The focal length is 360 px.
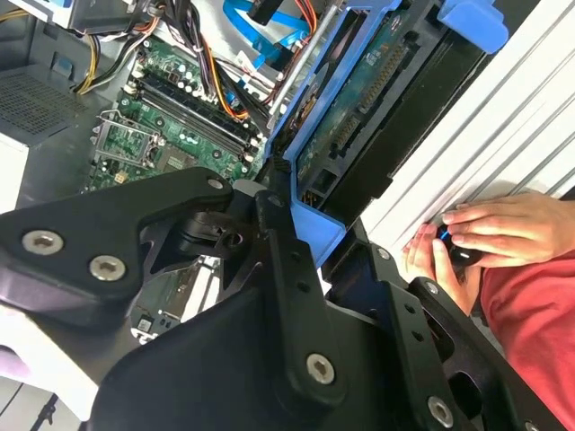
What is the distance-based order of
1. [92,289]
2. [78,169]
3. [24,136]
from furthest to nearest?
[78,169] > [24,136] > [92,289]

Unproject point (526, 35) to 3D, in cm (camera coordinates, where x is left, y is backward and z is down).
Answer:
(-25.5, -37.4, -18.9)

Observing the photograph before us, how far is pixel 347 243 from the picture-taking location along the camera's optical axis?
131 mm

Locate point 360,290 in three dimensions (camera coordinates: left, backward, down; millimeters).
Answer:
(-24, -113, 24)

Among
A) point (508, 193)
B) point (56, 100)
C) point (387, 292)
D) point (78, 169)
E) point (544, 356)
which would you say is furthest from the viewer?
point (544, 356)

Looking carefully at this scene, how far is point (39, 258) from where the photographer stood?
6.0cm

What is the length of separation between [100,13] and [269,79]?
148mm

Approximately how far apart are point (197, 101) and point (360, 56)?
0.306 m

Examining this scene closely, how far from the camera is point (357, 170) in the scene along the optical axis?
0.391 ft

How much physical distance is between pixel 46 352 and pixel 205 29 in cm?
39.5

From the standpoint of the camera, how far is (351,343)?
80mm

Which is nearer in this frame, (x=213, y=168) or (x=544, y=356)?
(x=213, y=168)

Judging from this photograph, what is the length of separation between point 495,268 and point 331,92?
74.6cm

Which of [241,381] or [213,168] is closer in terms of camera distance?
[241,381]

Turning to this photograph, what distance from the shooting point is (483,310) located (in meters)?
0.771

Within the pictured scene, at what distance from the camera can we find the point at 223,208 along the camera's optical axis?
0.111 meters

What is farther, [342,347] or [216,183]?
[216,183]

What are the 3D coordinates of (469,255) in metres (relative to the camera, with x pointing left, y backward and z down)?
(-0.235, -0.454, 0.053)

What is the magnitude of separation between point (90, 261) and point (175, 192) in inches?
1.35

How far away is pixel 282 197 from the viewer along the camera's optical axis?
122 millimetres

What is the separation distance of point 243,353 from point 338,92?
4.01 inches

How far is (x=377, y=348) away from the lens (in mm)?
83

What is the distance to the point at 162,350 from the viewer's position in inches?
2.39
